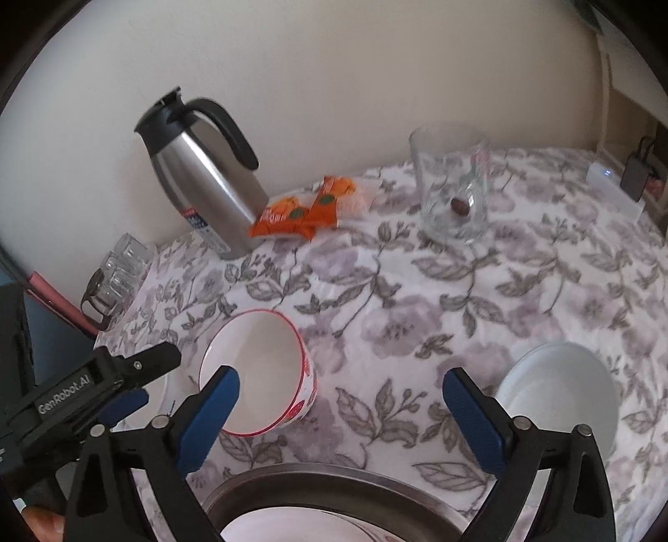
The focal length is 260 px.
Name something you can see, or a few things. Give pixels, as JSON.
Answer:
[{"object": "round white plate", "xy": [560, 394]}]

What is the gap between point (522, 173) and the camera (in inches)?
11.09

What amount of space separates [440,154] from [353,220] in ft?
0.483

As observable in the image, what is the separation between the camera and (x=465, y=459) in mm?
153

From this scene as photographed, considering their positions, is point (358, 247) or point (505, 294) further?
point (358, 247)

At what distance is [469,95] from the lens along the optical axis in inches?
11.06

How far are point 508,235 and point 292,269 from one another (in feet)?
0.873

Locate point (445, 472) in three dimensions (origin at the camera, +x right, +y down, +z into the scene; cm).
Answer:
(8.4, 14.1, 15.3)

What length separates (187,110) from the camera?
8.18 inches

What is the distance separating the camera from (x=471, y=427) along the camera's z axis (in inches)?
3.01

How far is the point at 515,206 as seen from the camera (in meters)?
0.256

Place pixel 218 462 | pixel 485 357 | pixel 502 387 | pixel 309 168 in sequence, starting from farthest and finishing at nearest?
pixel 309 168
pixel 218 462
pixel 485 357
pixel 502 387

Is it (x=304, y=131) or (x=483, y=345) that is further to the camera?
(x=304, y=131)

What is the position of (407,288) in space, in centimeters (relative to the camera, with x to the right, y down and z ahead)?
(6.9, -0.5, 25.2)

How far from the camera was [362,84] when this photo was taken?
0.963ft

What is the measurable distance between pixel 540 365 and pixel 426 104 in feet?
1.290

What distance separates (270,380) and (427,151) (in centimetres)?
26.9

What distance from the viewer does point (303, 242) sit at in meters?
0.342
